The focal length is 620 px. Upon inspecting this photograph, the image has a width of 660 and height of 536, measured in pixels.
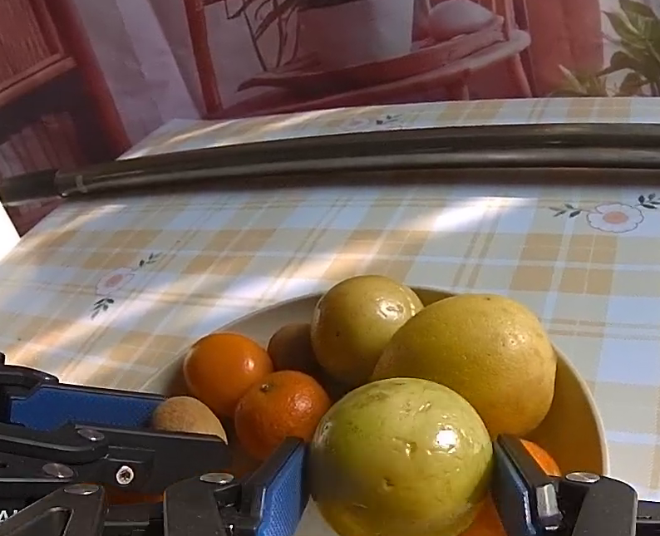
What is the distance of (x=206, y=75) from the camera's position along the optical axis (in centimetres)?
73.0

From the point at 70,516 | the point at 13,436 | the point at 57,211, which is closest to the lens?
the point at 70,516

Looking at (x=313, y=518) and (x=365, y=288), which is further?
(x=365, y=288)

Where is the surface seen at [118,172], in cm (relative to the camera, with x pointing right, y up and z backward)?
(-19.4, 8.8, -54.1)

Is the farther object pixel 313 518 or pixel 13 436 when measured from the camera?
pixel 313 518

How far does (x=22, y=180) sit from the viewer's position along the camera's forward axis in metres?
0.63

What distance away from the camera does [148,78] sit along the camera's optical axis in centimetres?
71.5

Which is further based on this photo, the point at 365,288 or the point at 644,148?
the point at 644,148

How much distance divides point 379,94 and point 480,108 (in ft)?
0.96

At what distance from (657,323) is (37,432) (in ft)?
0.78

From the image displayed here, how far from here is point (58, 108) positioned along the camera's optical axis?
0.70 m

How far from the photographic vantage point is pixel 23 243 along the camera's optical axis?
0.53 meters

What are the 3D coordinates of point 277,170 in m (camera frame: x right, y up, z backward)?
(-0.040, 0.072, -0.457)

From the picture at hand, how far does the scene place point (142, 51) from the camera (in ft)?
2.29

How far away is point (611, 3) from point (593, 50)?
7.4 centimetres

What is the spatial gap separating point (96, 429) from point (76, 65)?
65.3 centimetres

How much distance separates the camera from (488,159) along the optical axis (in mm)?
375

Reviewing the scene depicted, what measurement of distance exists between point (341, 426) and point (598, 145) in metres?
0.28

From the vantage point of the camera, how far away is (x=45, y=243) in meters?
0.52

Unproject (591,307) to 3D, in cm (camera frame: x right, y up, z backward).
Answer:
(11.7, -1.7, -26.1)

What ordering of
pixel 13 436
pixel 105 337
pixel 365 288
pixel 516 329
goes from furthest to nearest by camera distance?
pixel 105 337
pixel 365 288
pixel 516 329
pixel 13 436

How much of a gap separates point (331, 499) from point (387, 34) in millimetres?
685

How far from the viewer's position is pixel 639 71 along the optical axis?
2.580 feet
